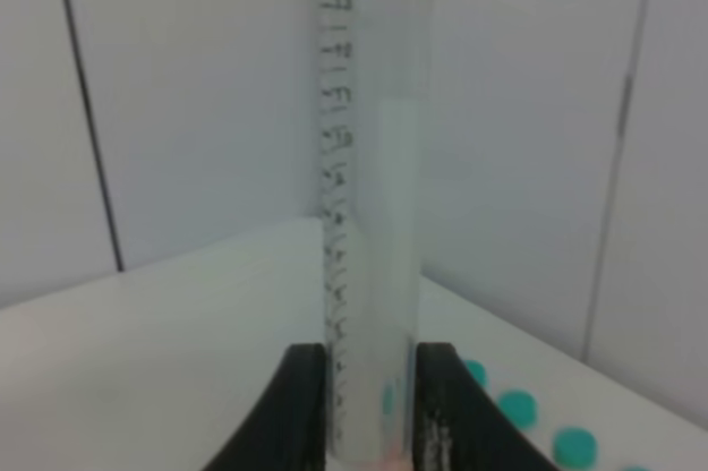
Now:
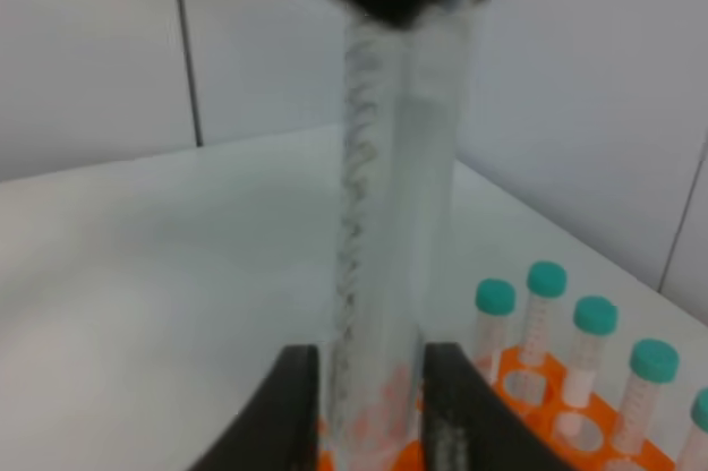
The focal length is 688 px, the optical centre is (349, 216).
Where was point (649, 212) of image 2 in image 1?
[562, 287]
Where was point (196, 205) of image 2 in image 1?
[121, 336]
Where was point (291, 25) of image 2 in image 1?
[202, 143]
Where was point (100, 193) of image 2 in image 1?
[18, 336]
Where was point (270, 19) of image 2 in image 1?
[180, 141]
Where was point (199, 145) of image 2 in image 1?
[121, 271]
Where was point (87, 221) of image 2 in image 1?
[7, 369]
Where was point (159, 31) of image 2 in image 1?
[68, 165]
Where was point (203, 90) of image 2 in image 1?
[119, 216]
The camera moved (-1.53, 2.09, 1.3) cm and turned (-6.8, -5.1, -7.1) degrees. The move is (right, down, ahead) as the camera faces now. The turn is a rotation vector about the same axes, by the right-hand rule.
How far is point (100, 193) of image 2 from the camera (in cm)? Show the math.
Same point in image 1: (18, 336)
Lens distortion: small
Corrected for the turn = (18, 336) rotated by (6.8, 5.1, 7.1) degrees = (87, 214)
Parallax in y = 214 − 193 = 21 px
Pixels from centre = 214 − 216 = -2 px
Depth = (focal length × move down − pixels from centre × move ahead) ÷ parallax = (688 × 2.09 − (-2) × 1.3) ÷ 21 = (1437.92 − (-2.6)) ÷ 21 = 1440.52 ÷ 21 = 68.6 cm
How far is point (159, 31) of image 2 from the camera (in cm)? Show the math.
Same point in image 1: (68, 165)
Lens distortion: small
Corrected for the turn = (68, 165) rotated by (6.8, 5.1, 7.1) degrees = (146, 54)
Parallax in y = 54 − 31 = 23 px
Pixels from centre = 54 − 216 = -162 px
Depth = (focal length × move down − pixels from centre × move ahead) ÷ parallax = (688 × 2.09 − (-162) × 1.3) ÷ 23 = (1437.92 − (-210.6)) ÷ 23 = 1648.52 ÷ 23 = 71.7 cm
